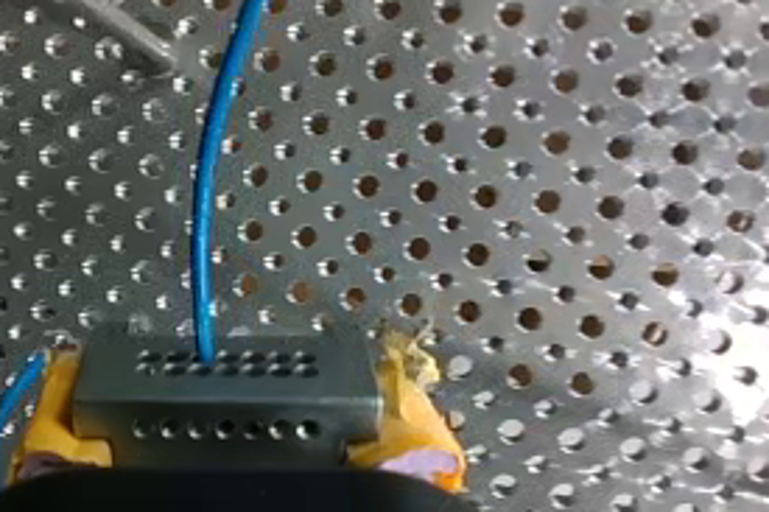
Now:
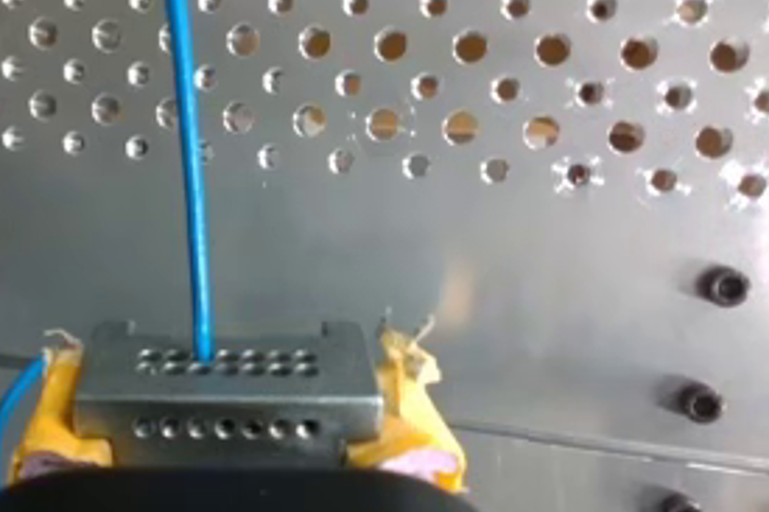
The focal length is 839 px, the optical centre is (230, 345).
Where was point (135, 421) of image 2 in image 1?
moved
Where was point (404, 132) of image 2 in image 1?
hidden
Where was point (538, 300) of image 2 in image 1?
out of view
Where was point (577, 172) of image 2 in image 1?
hidden
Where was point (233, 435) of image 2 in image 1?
moved
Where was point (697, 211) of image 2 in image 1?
out of view
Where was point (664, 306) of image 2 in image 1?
out of view
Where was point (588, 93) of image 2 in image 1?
hidden
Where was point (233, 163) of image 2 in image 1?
hidden
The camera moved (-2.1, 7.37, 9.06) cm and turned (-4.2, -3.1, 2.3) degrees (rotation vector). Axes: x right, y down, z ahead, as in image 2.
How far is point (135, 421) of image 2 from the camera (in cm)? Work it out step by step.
Match in image 1: it moved, so can't triangulate
Estimated depth ≈ 12.2 cm
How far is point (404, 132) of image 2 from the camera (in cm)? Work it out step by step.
Match in image 1: hidden, so can't triangulate
Estimated depth ≈ 23.8 cm
